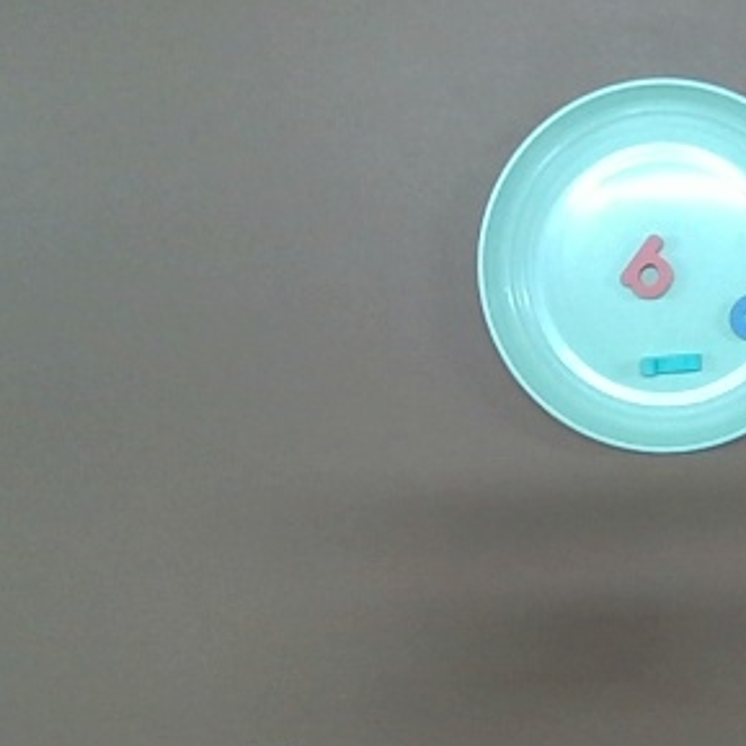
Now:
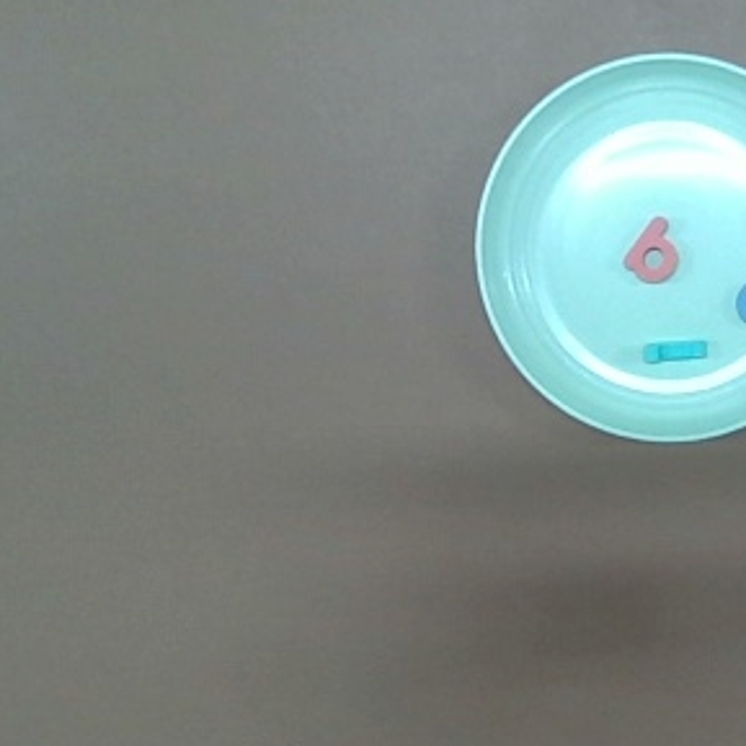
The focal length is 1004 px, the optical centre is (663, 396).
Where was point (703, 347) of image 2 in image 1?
[698, 360]
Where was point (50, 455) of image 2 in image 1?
[63, 471]
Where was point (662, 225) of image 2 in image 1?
[657, 243]
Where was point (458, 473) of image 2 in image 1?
[460, 485]
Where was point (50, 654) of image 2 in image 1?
[61, 666]
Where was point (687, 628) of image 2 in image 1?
[685, 636]
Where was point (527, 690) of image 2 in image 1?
[529, 699]
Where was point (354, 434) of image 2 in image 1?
[360, 448]
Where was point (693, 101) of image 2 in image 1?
[686, 124]
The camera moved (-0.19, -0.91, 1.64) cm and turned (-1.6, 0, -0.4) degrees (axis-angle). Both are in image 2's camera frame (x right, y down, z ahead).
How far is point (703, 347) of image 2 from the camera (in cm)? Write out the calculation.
Match in image 1: (698, 360)
Lens distortion: small
With the camera's turn undone = (698, 360) rotated by (1.6, 0, 0.4) degrees = (698, 332)
Disparity in y = 332 - 347 = -15 px
Pixels from centre = 332 - 396 = -64 px
Depth = (focal length * move down - pixels from centre * move ahead) / disparity = (1004 * (-0.91) - (-64) * 1.64) / (-15) = (-913.64 - (-104.96)) / (-15) = -808.68 / (-15) = 53.9 cm
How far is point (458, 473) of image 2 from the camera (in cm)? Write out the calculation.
Match in image 1: (460, 485)
Lens distortion: small
With the camera's turn undone = (460, 485) rotated by (1.6, 0, 0.4) degrees = (460, 455)
Disparity in y = 455 - 473 = -18 px
Pixels from centre = 455 - 396 = 59 px
Depth = (focal length * move down - pixels from centre * move ahead) / disparity = (1004 * (-0.91) - 59 * 1.64) / (-18) = (-913.64 - 96.76) / (-18) = -1010.4 / (-18) = 56.1 cm
